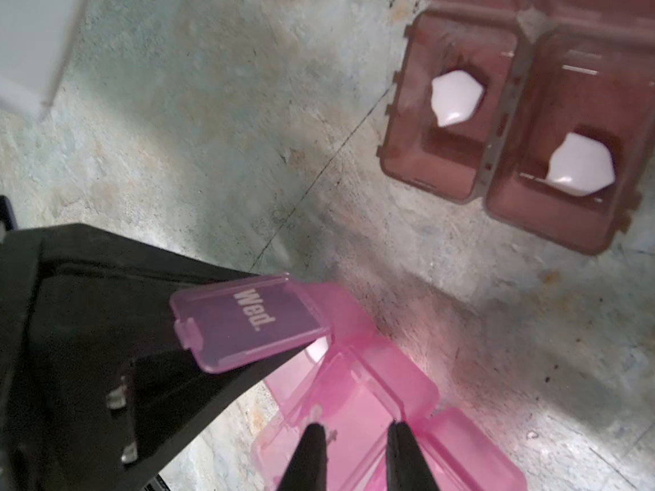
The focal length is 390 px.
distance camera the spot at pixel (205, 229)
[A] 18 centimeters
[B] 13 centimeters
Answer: A
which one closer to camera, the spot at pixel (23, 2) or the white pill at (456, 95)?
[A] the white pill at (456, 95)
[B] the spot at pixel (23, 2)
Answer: B
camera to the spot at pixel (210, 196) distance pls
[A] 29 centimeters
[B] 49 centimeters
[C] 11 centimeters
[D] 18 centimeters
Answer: D
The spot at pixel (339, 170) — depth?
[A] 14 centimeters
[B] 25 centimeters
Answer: A
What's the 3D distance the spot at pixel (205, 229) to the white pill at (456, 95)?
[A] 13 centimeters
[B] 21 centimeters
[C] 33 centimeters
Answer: A
